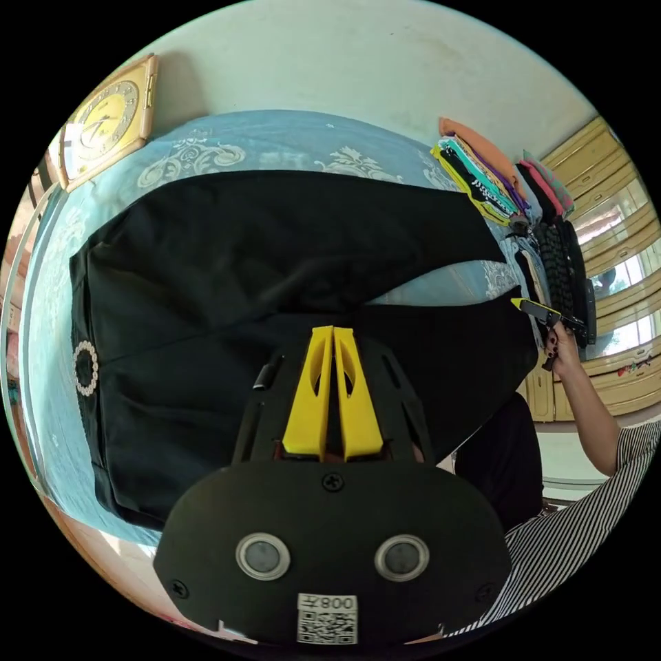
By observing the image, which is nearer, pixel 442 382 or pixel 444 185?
pixel 442 382

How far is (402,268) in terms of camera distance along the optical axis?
14.01 inches

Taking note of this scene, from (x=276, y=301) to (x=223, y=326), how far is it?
0.268ft

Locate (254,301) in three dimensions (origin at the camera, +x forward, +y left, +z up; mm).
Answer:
(255, 110, 49)

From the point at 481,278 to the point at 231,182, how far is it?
681 mm

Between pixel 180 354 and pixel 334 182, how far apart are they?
17.83 inches

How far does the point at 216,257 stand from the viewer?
24.7 centimetres

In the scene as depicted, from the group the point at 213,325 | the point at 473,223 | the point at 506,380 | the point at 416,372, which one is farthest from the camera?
the point at 473,223

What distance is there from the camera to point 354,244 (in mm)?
331

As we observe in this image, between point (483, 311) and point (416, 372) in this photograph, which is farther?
point (483, 311)

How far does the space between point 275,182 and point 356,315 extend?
1.056ft

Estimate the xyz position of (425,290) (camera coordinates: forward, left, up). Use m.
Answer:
(0.368, -0.189, 0.095)

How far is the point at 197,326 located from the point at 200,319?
1.1 cm

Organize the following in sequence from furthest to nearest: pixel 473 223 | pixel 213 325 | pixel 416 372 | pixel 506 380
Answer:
pixel 473 223 > pixel 506 380 > pixel 416 372 > pixel 213 325

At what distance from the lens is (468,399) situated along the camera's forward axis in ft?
1.098

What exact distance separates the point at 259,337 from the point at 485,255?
0.728 m

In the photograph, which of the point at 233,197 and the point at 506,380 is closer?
the point at 233,197

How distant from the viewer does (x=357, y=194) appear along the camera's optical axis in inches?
14.62

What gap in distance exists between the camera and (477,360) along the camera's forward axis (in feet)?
1.201

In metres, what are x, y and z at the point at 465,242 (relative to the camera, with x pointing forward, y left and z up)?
(0.472, -0.402, 0.289)

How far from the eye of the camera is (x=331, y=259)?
308mm

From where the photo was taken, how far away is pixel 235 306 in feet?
0.807

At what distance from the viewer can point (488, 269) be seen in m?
0.493
